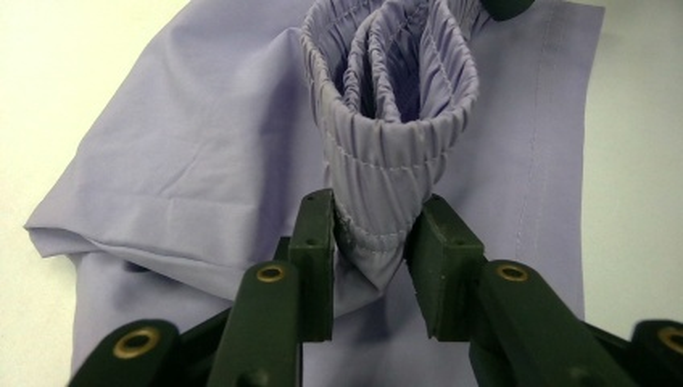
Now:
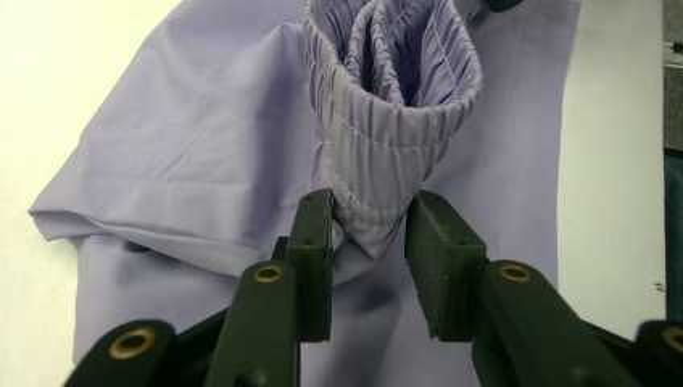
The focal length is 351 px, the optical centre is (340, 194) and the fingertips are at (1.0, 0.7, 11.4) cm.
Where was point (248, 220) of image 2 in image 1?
[253, 242]
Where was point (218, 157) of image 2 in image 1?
[221, 173]
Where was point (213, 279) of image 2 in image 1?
[216, 305]
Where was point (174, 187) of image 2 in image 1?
[175, 205]
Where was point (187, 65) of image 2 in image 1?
[189, 72]
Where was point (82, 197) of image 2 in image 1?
[79, 214]
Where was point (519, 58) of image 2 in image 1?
[539, 67]
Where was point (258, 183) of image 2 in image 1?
[263, 202]
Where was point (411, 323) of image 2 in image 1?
[416, 344]
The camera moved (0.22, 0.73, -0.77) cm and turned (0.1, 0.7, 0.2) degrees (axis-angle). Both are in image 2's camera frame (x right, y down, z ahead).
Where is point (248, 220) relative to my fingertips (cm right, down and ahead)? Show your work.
Same point in image 1: (253, 242)
Lens distortion: small
Without the rotation = (253, 242) rotated by (-0.1, -0.7, -0.2) degrees = (249, 243)
Parallax in y = 243 - 220 = 23 px
Pixels from centre = 243 - 194 = 49 px
Depth = (focal length * move down - pixels from centre * move ahead) / parallax = (351 * 0.73 - 49 * (-0.77)) / 23 = (256.23 - (-37.73)) / 23 = 293.96 / 23 = 12.8 cm
Right of the camera = (x - centre x) * depth / focal length = (248 - 340) * 12.8 / 351 = -3.4 cm
Down from the camera = (y - centre y) * depth / focal length = (220 - 194) * 12.8 / 351 = 0.9 cm
Offset = (right, down, depth) - fingertips = (-3.4, 0.9, 12.8) - (1.0, 0.7, 11.4) = (-4.4, 0.2, 1.4) cm
Would the fingertips close on that exact spot? maybe
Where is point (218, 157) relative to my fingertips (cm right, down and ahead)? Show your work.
Same point in image 1: (221, 173)
Lens distortion: small
Without the rotation = (221, 173) rotated by (-0.1, -0.7, -0.2) degrees = (216, 174)
Parallax in y = 174 - 157 = 17 px
Pixels from centre = 174 - 194 = -20 px
Depth = (focal length * move down - pixels from centre * move ahead) / parallax = (351 * 0.73 - (-20) * (-0.77)) / 17 = (256.23 - 15.4) / 17 = 240.83 / 17 = 14.2 cm
Right of the camera = (x - centre x) * depth / focal length = (218 - 340) * 14.2 / 351 = -4.9 cm
Down from the camera = (y - centre y) * depth / focal length = (157 - 194) * 14.2 / 351 = -1.5 cm
Offset = (right, down, depth) - fingertips = (-4.9, -1.5, 14.2) - (1.0, 0.7, 11.4) = (-5.9, -2.2, 2.8) cm
Would the fingertips close on that exact spot? no
